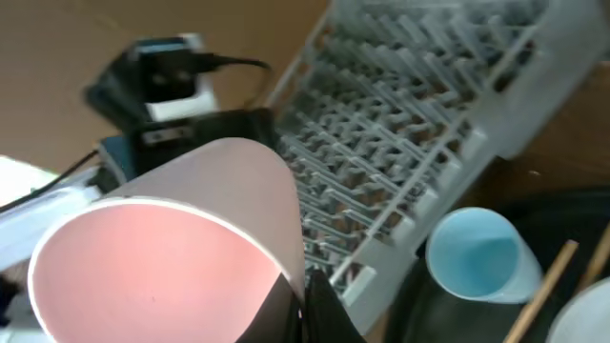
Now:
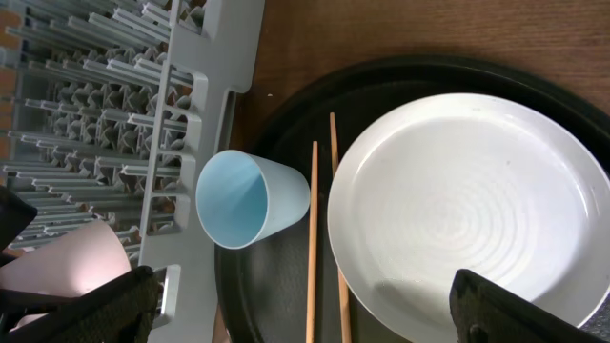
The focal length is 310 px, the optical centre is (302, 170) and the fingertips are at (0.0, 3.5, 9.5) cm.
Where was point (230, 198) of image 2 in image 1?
[463, 245]
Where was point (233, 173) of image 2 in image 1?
[481, 228]
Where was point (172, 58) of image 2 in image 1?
[470, 112]
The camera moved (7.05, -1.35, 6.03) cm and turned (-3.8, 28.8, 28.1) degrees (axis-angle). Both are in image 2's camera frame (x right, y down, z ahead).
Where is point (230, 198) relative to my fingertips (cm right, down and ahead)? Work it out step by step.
In image 1: (463, 245)
Lens distortion: small
Corrected for the turn = (463, 245) rotated by (3.8, -28.8, -28.1) degrees = (308, 178)
Parallax in x = 308 - 230 = 78 px
Pixels from centre = 308 - 302 = 6 px
Depth = (focal length · move right - pixels from centre · move ahead) / parallax = (310 · 7.05 - 6 · 6.03) / 78 = (2185.5 - 36.18) / 78 = 2149.32 / 78 = 27.6 cm
Right of the camera = (x - centre x) · depth / focal length = (230 - 302) · 27.6 / 310 = -6.4 cm
Down from the camera = (y - centre y) · depth / focal length = (198 - 170) · 27.6 / 310 = 2.5 cm
From the fingertips = (right, down, depth) - fingertips = (-6.4, 2.5, 27.6) - (0.0, 3.5, 9.5) = (-6.4, -1.0, 18.1) cm
Would closing now pinch that exact spot? no
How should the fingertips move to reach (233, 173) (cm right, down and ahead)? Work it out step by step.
In image 1: (481, 228)
Lens distortion: small
Corrected for the turn = (481, 228) rotated by (3.8, -28.8, -28.1) degrees = (314, 157)
Parallax in x = 314 - 233 = 81 px
Pixels from centre = 314 - 302 = 12 px
Depth = (focal length · move right - pixels from centre · move ahead) / parallax = (310 · 7.05 - 12 · 6.03) / 81 = (2185.5 - 72.36) / 81 = 2113.14 / 81 = 26.1 cm
Right of the camera = (x - centre x) · depth / focal length = (233 - 302) · 26.1 / 310 = -5.8 cm
Down from the camera = (y - centre y) · depth / focal length = (173 - 170) · 26.1 / 310 = 0.3 cm
From the fingertips = (right, down, depth) - fingertips = (-5.8, 0.3, 26.1) - (0.0, 3.5, 9.5) = (-5.8, -3.2, 16.6) cm
Would closing now pinch that exact spot? no
